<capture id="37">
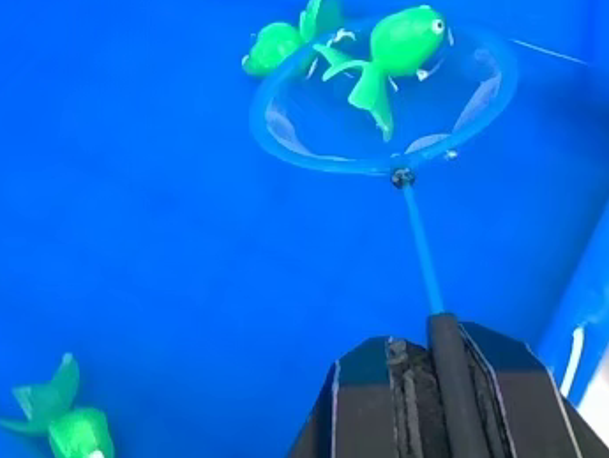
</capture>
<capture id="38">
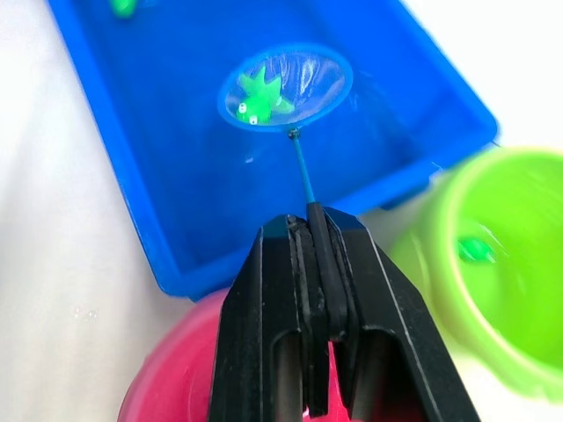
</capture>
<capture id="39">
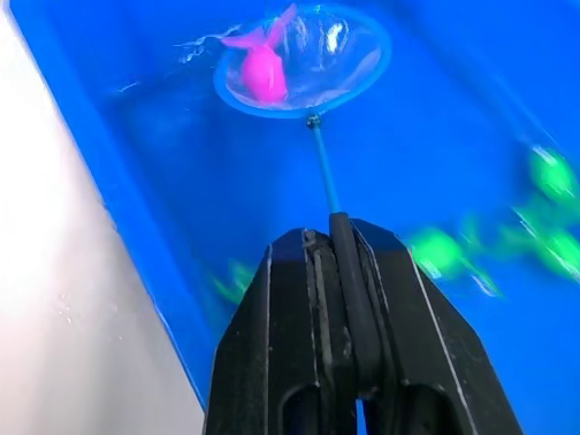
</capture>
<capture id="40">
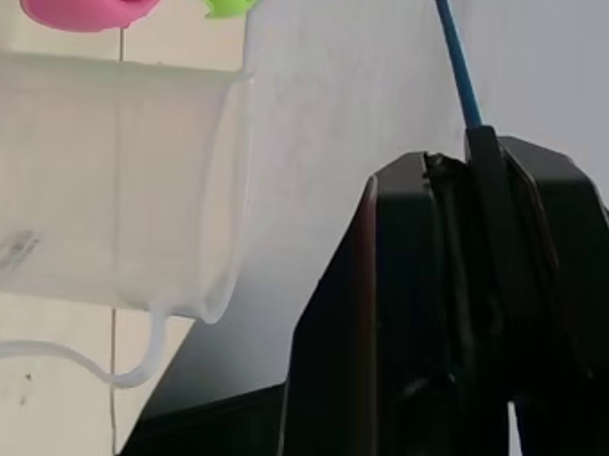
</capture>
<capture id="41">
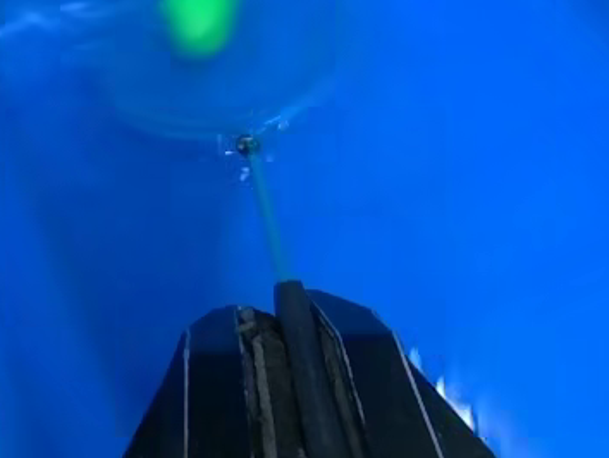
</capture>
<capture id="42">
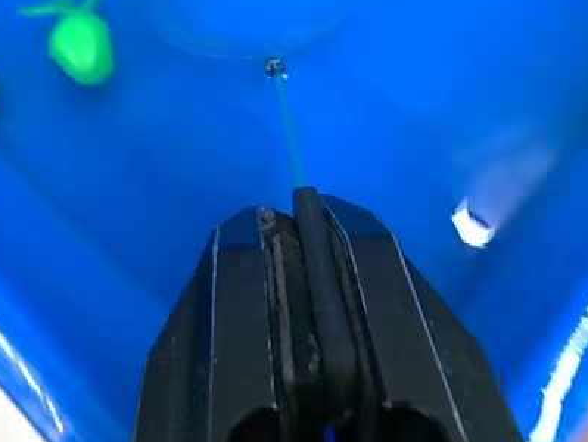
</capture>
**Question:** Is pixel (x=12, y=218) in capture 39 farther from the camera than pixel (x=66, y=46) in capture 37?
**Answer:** no

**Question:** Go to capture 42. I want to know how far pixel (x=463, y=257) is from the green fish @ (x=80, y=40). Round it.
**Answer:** 11 cm

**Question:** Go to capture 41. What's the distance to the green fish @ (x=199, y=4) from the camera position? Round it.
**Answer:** 17 cm

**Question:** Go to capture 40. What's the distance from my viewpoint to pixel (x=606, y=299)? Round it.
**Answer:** 6 cm

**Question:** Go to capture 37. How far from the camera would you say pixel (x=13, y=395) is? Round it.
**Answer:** 21 cm

